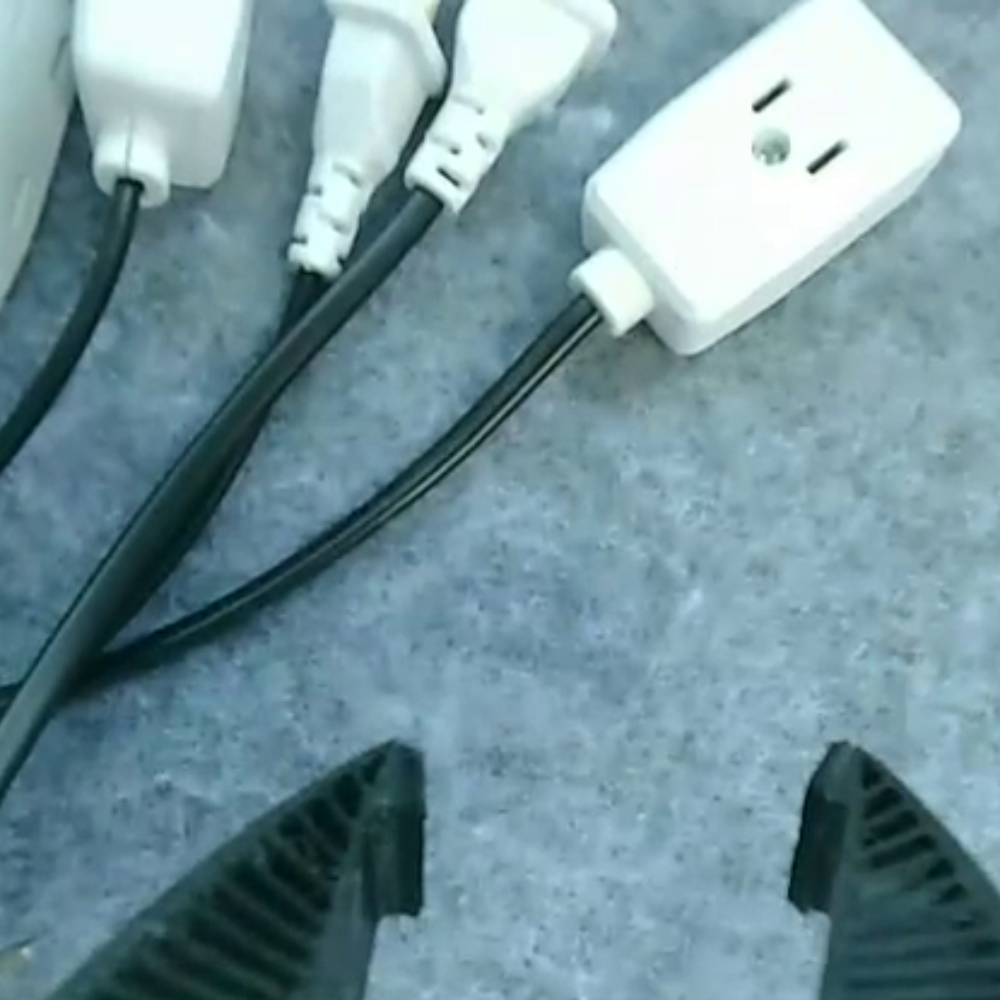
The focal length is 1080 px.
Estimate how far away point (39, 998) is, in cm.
14.7
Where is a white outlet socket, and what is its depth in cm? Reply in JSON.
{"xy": [774, 172], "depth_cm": 14.7}
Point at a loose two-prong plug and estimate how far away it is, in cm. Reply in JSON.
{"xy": [516, 63], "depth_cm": 16.0}
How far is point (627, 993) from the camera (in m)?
0.151
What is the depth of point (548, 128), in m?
0.171
